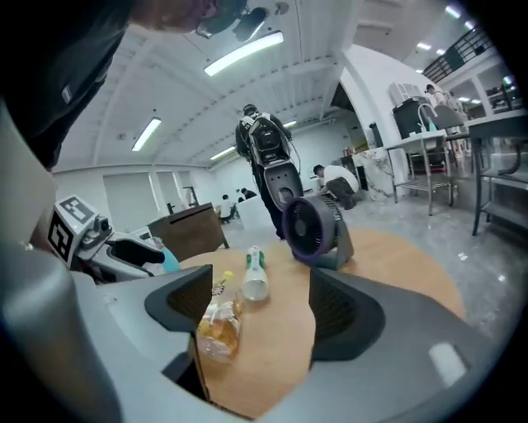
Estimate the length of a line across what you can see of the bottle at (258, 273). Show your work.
Real size ≈ 4.8 cm
Opposite edges: (245, 273), (266, 273)
Size in pixels = 266 - 245 = 21 px
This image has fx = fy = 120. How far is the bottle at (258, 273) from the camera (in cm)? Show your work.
Distance from the camera = focal length · real size / size in pixels = 120 · 4.8 / 21 = 27.4 cm
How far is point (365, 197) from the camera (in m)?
1.847
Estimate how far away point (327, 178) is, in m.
2.027
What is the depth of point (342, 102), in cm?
275.0
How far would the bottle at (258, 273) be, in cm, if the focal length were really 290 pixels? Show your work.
Distance from the camera = focal length · real size / size in pixels = 290 · 4.8 / 21 = 66.3 cm
